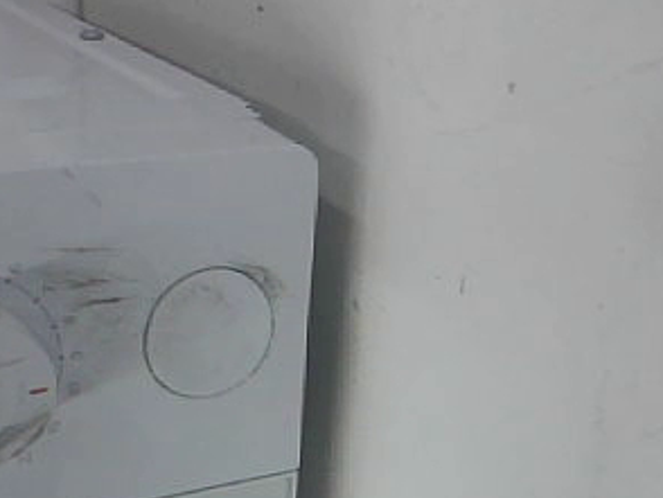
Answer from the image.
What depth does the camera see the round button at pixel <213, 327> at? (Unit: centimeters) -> 28.3cm
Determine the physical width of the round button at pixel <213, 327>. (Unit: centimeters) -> 3.5cm
